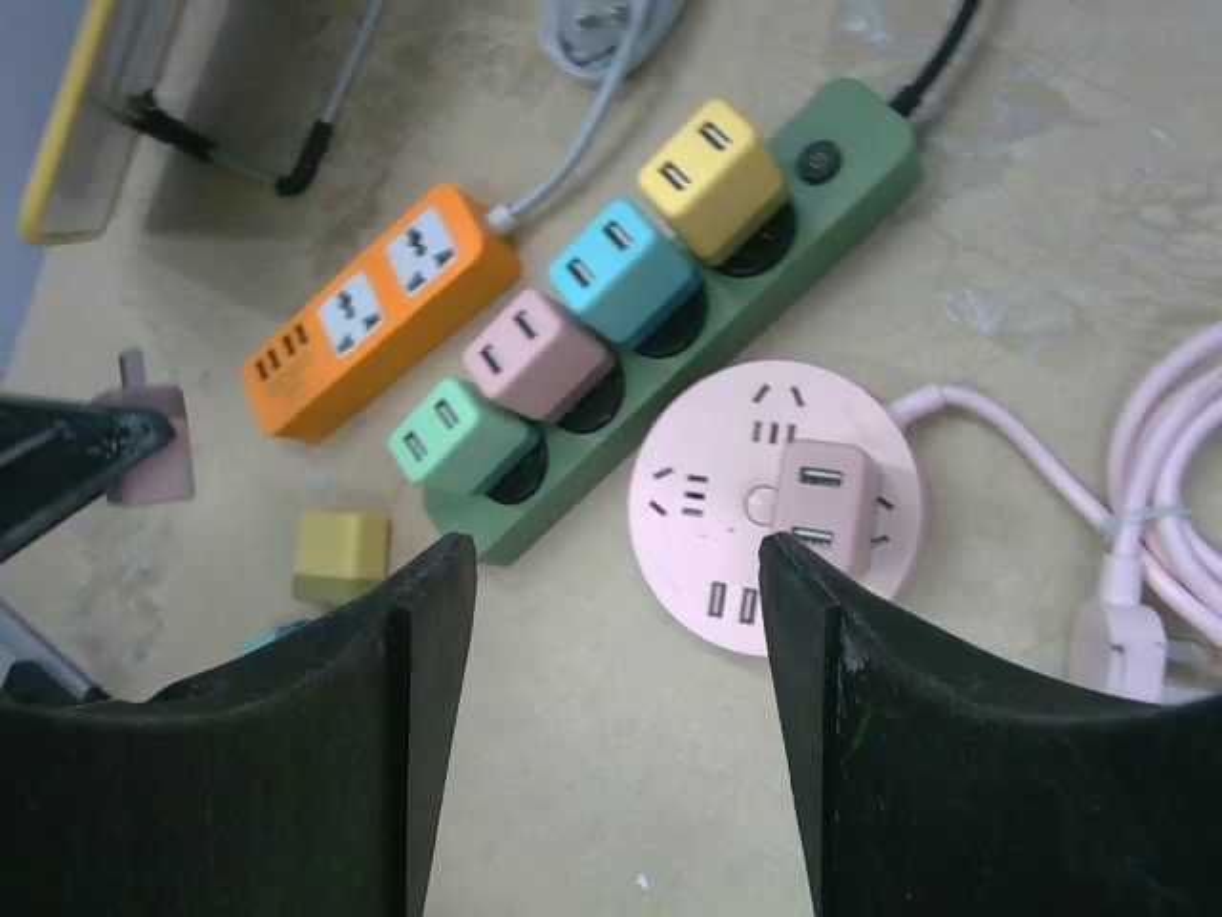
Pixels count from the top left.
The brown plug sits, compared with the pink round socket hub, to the left in the photo.
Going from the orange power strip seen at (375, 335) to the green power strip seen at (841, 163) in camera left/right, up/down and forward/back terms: 20.0 cm right, 4.8 cm up and 8.5 cm back.
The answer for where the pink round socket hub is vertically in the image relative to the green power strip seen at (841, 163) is down.
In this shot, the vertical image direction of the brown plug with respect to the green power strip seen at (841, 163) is down.
